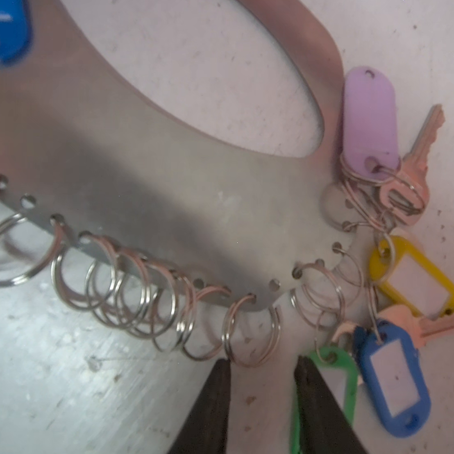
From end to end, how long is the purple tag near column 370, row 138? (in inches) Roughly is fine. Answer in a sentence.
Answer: The estimate for the length of the purple tag near column 370, row 138 is 2 inches.
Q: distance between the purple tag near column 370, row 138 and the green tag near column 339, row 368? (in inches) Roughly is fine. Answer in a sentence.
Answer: The purple tag near column 370, row 138 and the green tag near column 339, row 368 are 3 inches apart.
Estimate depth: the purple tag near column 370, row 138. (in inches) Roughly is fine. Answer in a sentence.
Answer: The estimated depth of the purple tag near column 370, row 138 from the camera is 5 inches.
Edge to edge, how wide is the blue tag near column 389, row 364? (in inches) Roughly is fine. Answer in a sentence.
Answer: The width across the blue tag near column 389, row 364 works out to 1 inch.
